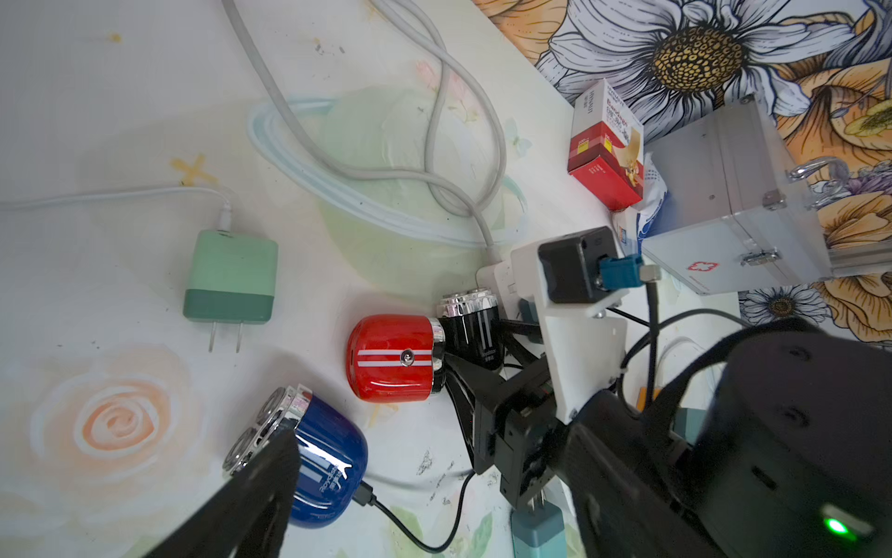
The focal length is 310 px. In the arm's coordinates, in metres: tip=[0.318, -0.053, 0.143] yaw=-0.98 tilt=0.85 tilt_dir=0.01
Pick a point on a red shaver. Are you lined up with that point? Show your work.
Red shaver: pixel (395, 345)
Going straight down, the gripper lands at: (328, 389)
Offset right in the image: about 0.035 m
Offset up in the image: about 0.027 m
Image right, in the arm's axes = (cos(yaw), sin(yaw)) = (cos(-0.98), sin(-0.98)) = (0.557, -0.830)
Image up, in the arm's axes = (-sin(yaw), cos(yaw)) = (0.830, 0.557)
Move = offset right * image right + offset up * image up = 0.035 * (0.557, -0.830) + 0.027 * (0.830, 0.557) = (0.042, -0.014) m
Target = tip + move = (0.318, -0.053) + (0.042, -0.014) = (0.360, -0.067) m
Distance to move = sqrt(0.042^2 + (-0.014)^2) = 0.044 m
Lined up (within 0.02 m)? 0.044 >= 0.02, so no
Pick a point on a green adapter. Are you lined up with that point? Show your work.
Green adapter: pixel (230, 291)
Going straight down, the gripper lands at: (328, 389)
Offset right in the image: about -0.061 m
Offset up in the image: about 0.055 m
Image right, in the arm's axes = (cos(yaw), sin(yaw)) = (cos(-0.98), sin(-0.98)) = (0.557, -0.830)
Image up, in the arm's axes = (-sin(yaw), cos(yaw)) = (0.830, 0.557)
Move = offset right * image right + offset up * image up = -0.061 * (0.557, -0.830) + 0.055 * (0.830, 0.557) = (0.012, 0.081) m
Target = tip + move = (0.318, -0.053) + (0.012, 0.081) = (0.330, 0.028) m
Distance to move = sqrt(0.012^2 + 0.081^2) = 0.082 m
Lined up (within 0.02 m)? 0.082 >= 0.02, so no
